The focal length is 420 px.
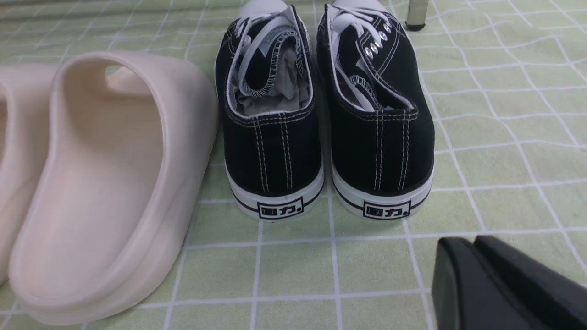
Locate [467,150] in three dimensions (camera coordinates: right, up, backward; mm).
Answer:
(128, 17, -321)

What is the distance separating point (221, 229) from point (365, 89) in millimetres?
136

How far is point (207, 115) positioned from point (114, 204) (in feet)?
0.33

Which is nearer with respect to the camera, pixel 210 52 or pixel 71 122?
pixel 71 122

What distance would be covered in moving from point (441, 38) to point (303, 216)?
0.28 metres

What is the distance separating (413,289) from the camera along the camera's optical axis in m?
0.24

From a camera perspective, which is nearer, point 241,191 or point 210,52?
point 241,191

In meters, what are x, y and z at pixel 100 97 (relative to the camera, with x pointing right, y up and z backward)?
(-0.167, 0.062, -0.346)

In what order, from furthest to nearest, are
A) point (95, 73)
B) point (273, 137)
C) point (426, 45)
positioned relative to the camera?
point (426, 45) → point (95, 73) → point (273, 137)

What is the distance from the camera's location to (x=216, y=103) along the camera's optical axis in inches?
14.25

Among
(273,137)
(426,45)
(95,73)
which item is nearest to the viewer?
(273,137)

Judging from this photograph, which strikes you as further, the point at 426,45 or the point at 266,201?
the point at 426,45

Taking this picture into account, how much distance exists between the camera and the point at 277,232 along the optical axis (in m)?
0.28

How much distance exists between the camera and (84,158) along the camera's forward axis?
1.002 ft

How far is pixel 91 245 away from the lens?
0.856 ft

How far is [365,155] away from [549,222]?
0.13 m

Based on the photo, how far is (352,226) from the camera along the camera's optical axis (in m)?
0.28

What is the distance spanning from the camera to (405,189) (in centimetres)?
25.5

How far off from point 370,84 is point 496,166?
115 mm

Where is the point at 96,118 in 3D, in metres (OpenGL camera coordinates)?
(-0.166, 0.043, -0.338)

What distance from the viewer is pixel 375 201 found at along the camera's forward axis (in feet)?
0.87

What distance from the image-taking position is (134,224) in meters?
0.27

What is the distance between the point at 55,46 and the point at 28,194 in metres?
0.29
